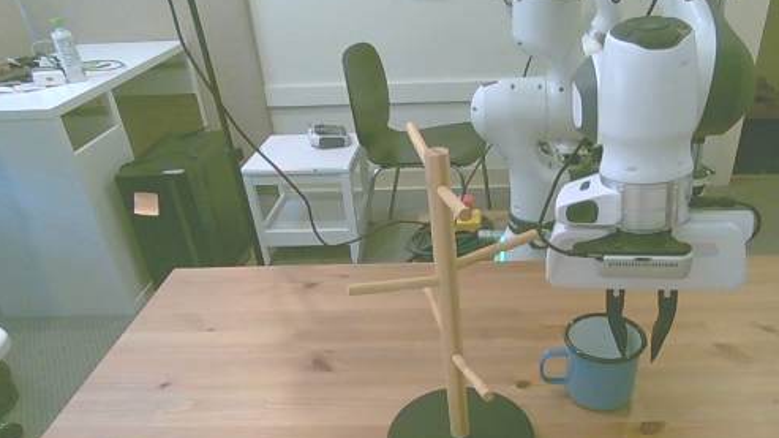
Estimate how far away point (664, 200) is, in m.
0.564
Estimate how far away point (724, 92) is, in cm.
59.4
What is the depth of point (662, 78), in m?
0.511
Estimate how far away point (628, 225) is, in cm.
58.4
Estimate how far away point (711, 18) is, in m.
0.626
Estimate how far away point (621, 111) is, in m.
0.536
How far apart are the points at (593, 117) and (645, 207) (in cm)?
10.4
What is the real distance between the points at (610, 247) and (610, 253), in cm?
0.6
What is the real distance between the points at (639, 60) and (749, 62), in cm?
16.0
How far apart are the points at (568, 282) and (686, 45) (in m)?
0.252
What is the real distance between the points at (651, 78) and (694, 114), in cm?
5.7
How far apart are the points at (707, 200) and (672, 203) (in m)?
0.048
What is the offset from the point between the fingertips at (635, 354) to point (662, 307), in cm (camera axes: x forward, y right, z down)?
-5.2, 1.3, -5.4
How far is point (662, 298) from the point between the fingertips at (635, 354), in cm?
8.7
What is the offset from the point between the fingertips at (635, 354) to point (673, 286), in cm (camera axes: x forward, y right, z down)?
-7.4, 1.7, -7.5
